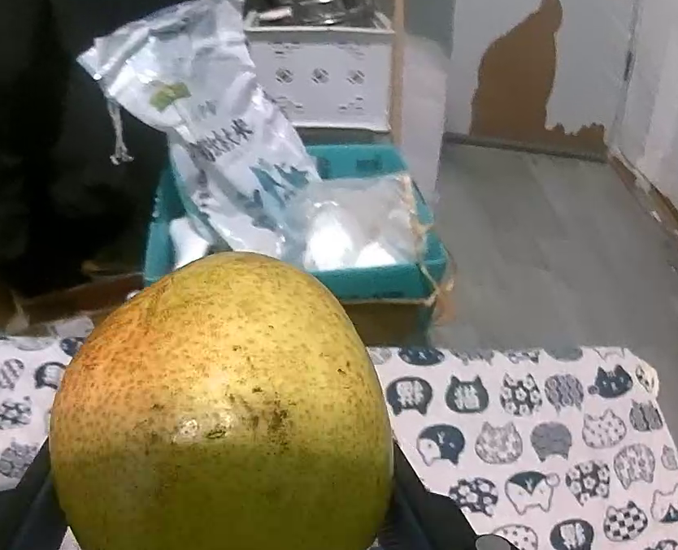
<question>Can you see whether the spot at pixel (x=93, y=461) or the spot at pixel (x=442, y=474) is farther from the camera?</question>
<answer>Of the spot at pixel (x=93, y=461) and the spot at pixel (x=442, y=474), the one farther from the camera is the spot at pixel (x=442, y=474).</answer>
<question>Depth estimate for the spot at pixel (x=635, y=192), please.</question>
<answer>The spot at pixel (x=635, y=192) has a depth from the camera of 1540 mm.</answer>
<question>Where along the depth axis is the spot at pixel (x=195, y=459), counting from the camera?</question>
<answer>From the lens, the spot at pixel (x=195, y=459) is about 70 mm away.</answer>
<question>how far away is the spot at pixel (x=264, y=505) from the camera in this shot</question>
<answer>The spot at pixel (x=264, y=505) sits 71 mm from the camera.</answer>
